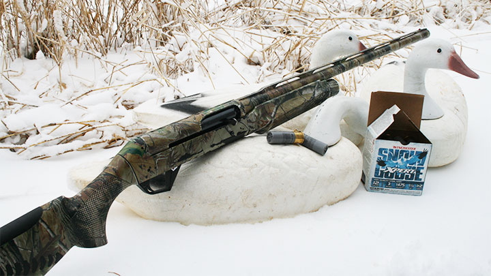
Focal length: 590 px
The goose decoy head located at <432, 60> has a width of 6.5 inches.
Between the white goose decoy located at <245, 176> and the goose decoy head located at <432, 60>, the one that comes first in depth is the white goose decoy.
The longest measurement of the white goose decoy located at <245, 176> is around 19.9 inches.
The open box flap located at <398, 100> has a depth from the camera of 45.4 inches.
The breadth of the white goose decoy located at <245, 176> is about 8.7 inches.
